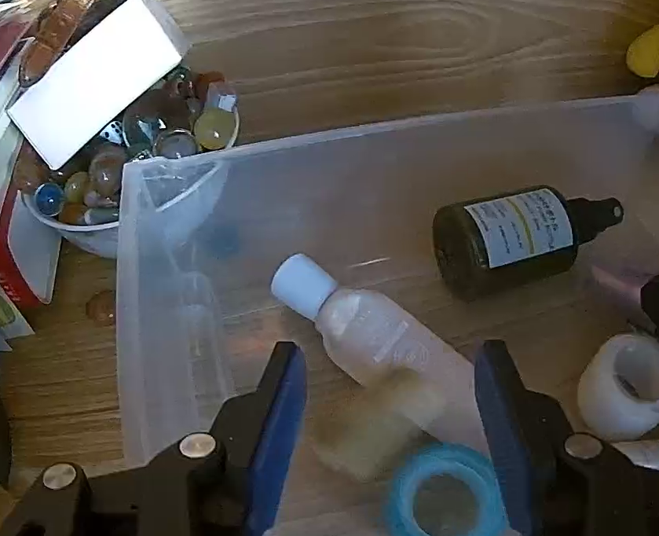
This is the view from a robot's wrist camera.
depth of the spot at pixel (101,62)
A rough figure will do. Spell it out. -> Sixteen centimetres.
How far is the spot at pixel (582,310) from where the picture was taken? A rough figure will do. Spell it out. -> Twenty centimetres.
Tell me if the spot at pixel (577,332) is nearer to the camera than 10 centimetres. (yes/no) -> No.
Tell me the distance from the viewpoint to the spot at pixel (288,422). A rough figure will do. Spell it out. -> Ten centimetres.
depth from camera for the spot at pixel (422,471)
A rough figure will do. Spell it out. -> Fourteen centimetres.
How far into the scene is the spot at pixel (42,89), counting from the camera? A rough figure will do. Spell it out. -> Fifteen centimetres.
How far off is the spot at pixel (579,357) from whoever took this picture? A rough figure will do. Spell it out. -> Eighteen centimetres.
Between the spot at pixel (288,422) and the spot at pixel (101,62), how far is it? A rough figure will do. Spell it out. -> Fifteen centimetres.
